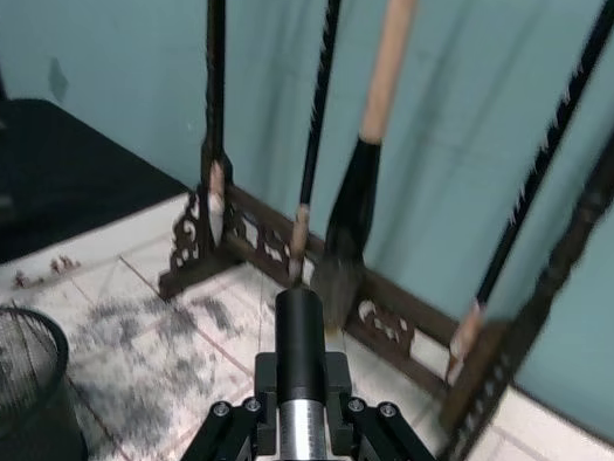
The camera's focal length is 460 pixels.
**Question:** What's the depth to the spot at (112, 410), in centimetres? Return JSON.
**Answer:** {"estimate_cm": 28.1}

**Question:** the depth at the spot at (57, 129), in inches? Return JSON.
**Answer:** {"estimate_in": 21.8}

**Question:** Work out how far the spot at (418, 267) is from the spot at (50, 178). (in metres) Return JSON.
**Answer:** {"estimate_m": 0.383}

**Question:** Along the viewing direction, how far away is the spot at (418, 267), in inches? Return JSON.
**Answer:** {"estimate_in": 15.9}

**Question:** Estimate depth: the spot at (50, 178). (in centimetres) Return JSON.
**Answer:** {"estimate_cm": 47.0}

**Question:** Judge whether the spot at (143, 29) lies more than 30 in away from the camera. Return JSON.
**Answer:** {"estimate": false}

